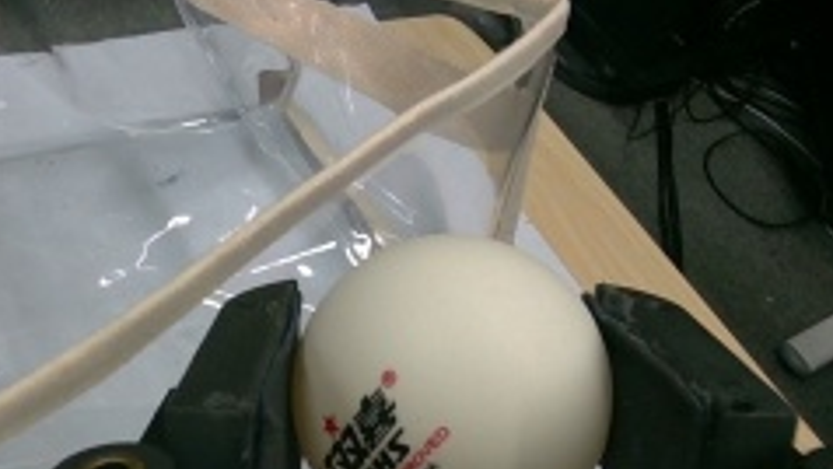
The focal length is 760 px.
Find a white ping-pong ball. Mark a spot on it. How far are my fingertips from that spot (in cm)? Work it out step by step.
Where the fingertips would meet: pixel (444, 344), depth ≈ 11.2 cm
White ping-pong ball: pixel (453, 369), depth ≈ 7.5 cm
Forward = object depth - fingertip depth = 7.5 - 11.2 = -3.7 cm
Right of the fingertips ≈ -0.2 cm
Down from the fingertips ≈ 0.0 cm
Distance = √(forward² + right² + down²) = √((-3.7)² + (-0.2)² + 0.0²) = 3.7 cm
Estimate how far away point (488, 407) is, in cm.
7.5
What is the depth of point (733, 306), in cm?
139.4
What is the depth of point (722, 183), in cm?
157.6
